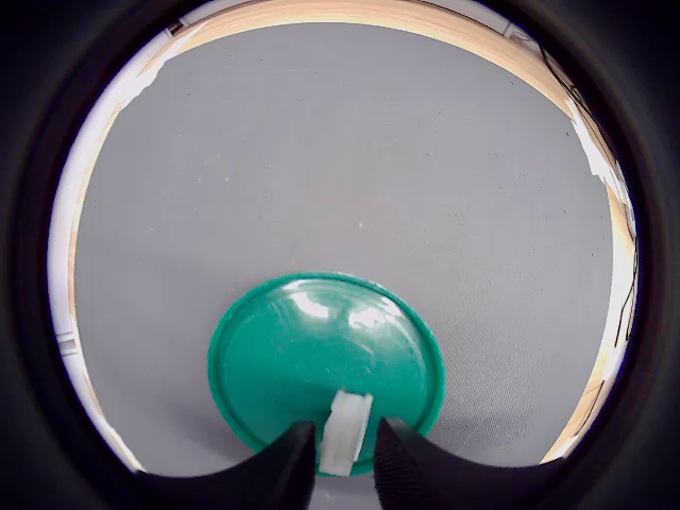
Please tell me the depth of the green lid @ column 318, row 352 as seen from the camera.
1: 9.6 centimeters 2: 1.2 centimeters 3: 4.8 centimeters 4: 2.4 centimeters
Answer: 1
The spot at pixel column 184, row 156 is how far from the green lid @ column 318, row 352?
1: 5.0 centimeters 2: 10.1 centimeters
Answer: 2
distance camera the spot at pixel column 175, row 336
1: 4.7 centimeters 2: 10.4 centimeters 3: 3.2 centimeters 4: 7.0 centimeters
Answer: 2
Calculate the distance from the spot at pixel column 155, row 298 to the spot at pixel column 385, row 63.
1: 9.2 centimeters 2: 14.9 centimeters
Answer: 2
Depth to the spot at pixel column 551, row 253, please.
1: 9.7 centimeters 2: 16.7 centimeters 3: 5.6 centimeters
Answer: 1
